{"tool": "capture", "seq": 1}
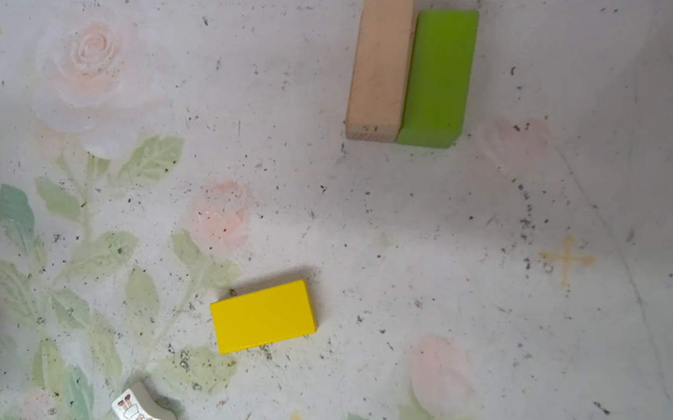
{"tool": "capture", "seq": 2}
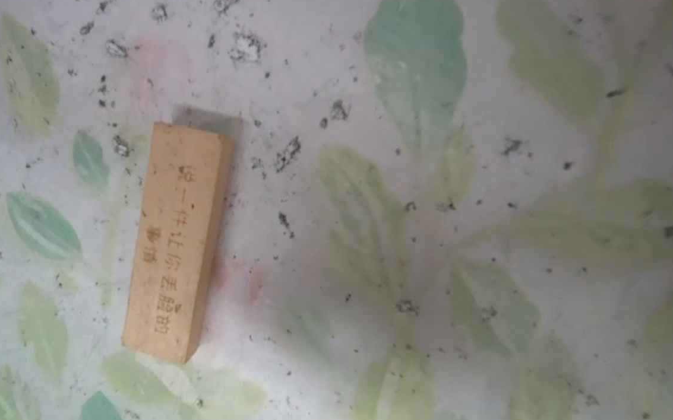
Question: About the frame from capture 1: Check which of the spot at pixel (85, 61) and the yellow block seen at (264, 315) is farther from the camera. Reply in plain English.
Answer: The more distant is the spot at pixel (85, 61).

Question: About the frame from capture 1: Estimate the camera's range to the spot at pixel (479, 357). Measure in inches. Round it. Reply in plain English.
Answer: Around 9 inches.

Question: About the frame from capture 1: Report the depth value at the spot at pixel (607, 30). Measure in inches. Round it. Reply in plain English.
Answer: I'd estimate 10 inches.

